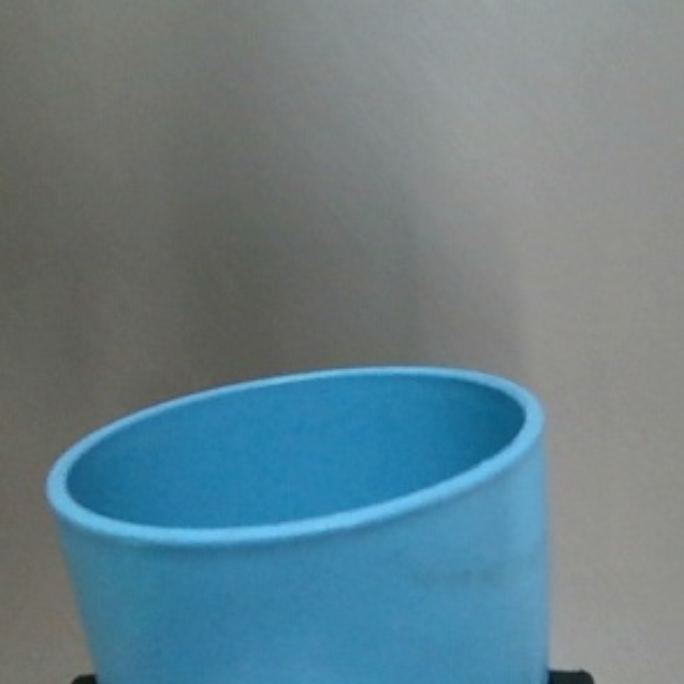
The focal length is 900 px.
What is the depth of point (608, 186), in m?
0.234
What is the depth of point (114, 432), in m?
0.156
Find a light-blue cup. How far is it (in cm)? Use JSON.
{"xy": [304, 555], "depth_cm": 10.8}
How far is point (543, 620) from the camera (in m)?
0.146
